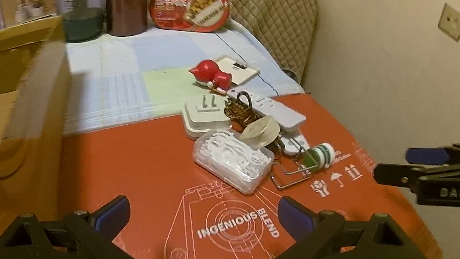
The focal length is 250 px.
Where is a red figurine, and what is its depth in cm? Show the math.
Location: (208, 73)
Opposite edges: (197, 65), (228, 89)
Apparent size = sqrt((228 - 197)^2 + (89 - 65)^2) = 39 px
Real size: about 6.6 cm
Depth = focal length * real size / apparent size = 250 * 6.6 / 39 = 42.3 cm
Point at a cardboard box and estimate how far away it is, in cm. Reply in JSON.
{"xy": [7, 81], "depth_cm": 34.7}
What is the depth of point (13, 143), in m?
0.143
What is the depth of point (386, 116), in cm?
70.2
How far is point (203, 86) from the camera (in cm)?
42.6
